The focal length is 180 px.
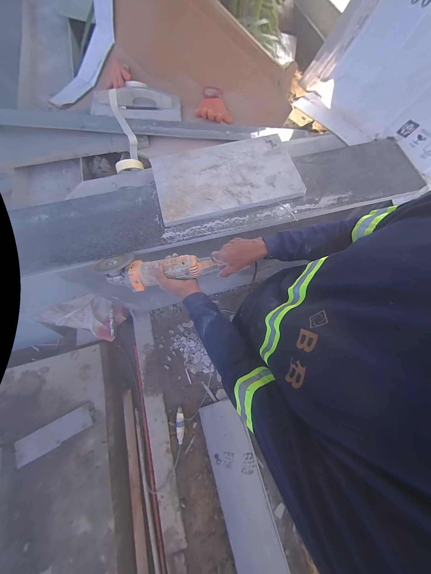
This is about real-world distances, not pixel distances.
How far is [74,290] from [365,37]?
1845 mm

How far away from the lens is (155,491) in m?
1.091

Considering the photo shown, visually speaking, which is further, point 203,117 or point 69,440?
point 69,440

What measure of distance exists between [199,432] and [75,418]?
0.827 m

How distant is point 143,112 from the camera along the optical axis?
0.654 m

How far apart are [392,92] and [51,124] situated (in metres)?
1.123

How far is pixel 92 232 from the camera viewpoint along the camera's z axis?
1.667 feet

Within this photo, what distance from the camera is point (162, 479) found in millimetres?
1116

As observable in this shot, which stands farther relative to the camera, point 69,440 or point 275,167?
point 69,440

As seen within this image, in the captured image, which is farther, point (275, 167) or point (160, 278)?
point (275, 167)

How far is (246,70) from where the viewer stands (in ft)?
2.198

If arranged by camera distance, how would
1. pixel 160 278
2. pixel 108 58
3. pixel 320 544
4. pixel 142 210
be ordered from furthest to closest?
pixel 108 58 → pixel 142 210 → pixel 160 278 → pixel 320 544

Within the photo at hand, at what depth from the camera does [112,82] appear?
0.668 m

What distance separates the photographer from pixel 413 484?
0.103 meters

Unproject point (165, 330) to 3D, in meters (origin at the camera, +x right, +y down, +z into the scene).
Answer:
(-0.383, 0.332, 1.387)

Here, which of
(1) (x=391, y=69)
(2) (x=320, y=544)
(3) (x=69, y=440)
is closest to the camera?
(2) (x=320, y=544)

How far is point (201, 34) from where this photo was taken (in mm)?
598

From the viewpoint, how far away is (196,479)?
112.2cm

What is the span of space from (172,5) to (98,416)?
76.57 inches

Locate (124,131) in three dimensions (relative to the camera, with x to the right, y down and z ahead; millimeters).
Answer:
(-304, -521, 607)

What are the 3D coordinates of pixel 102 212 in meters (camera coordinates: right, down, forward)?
(-0.328, -0.216, 0.524)

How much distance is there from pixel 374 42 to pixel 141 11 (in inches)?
30.61

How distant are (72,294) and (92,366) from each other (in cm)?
53.5
